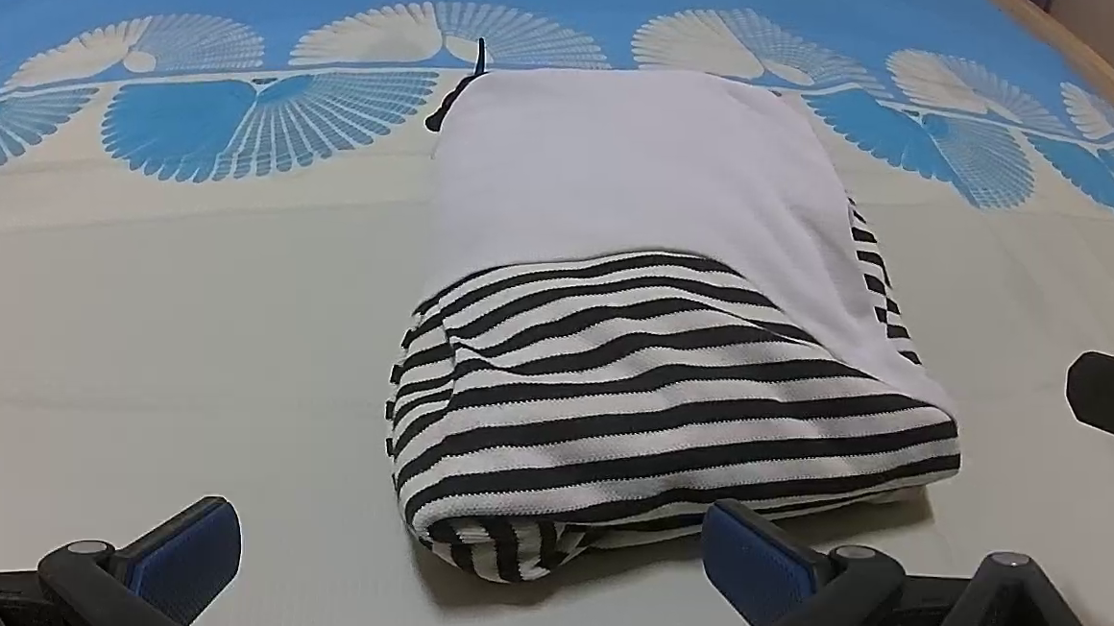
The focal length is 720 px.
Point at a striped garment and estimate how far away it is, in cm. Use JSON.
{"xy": [568, 407], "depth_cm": 24.6}
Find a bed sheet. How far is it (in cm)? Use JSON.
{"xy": [71, 259], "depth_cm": 39.0}
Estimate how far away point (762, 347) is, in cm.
26.1
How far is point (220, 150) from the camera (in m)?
0.472
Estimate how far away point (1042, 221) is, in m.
0.469
